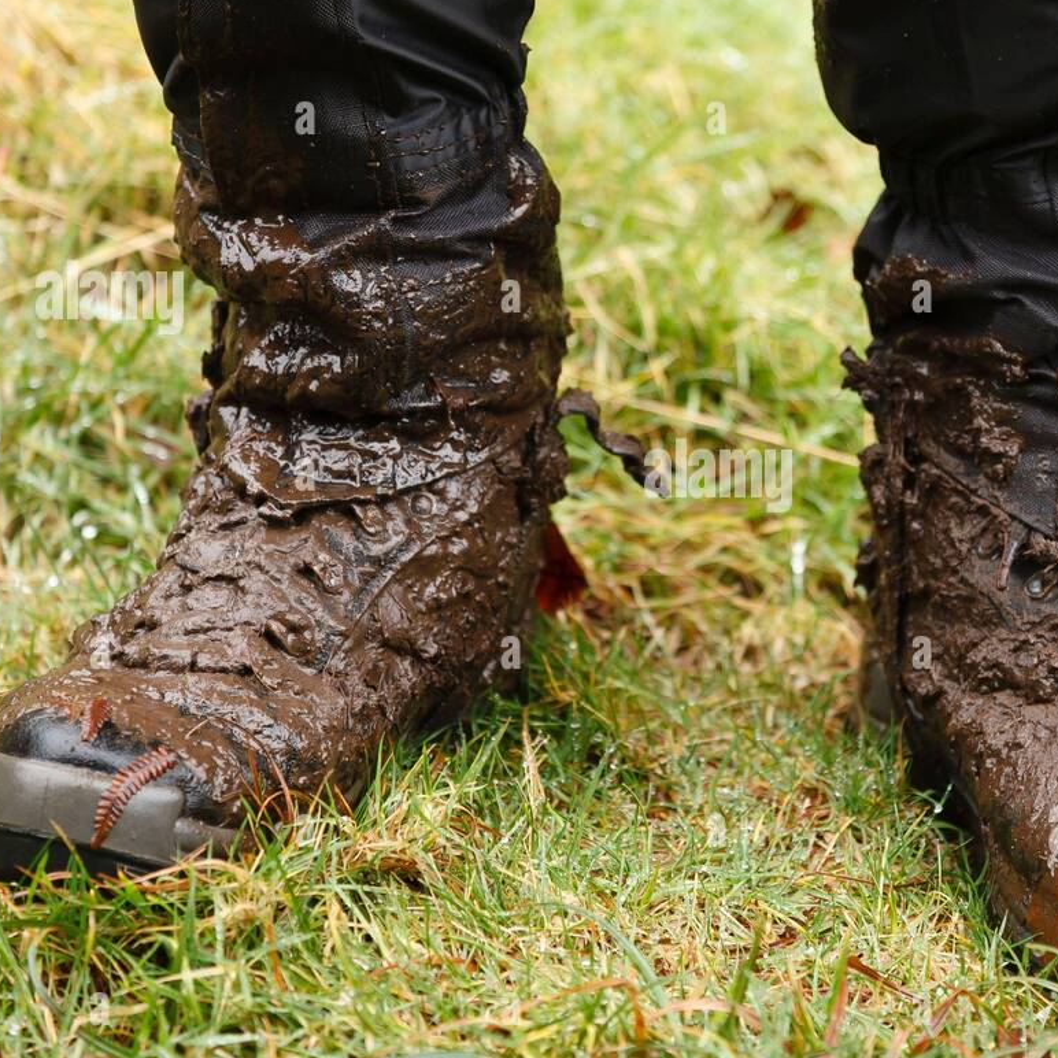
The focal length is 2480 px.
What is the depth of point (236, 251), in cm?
89.6
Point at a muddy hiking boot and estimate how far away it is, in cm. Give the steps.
Location: (306, 540)
Opposite edges: (92, 866), (546, 181)
Size in pixels = sqrt((546 - 92)**2 + (866 - 181)**2) = 822 px
Actual size ~ 30.0 cm
Depth = focal length * actual size / size in pixels = 2480 * 30.0 / 822 = 90.5 cm
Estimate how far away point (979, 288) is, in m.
0.913
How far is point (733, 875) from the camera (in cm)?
89.6
